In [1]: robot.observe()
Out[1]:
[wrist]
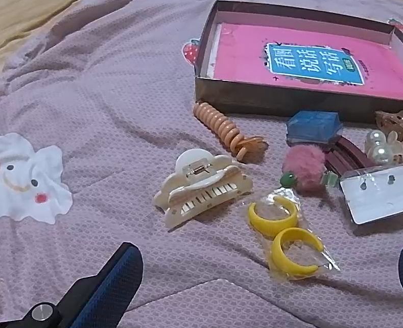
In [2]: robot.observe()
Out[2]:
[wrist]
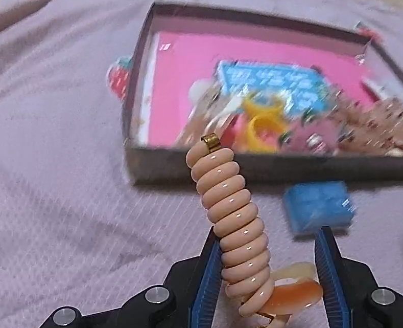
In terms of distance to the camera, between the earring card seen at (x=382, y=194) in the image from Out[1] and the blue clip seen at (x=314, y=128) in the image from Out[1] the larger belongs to the blue clip.
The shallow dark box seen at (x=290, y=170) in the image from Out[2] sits 215 millimeters from the camera.
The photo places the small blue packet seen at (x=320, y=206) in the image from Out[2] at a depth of 196 millimeters.
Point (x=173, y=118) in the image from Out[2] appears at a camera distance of 264 millimeters.
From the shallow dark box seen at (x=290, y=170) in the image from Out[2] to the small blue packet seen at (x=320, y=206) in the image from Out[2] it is 35 millimeters.
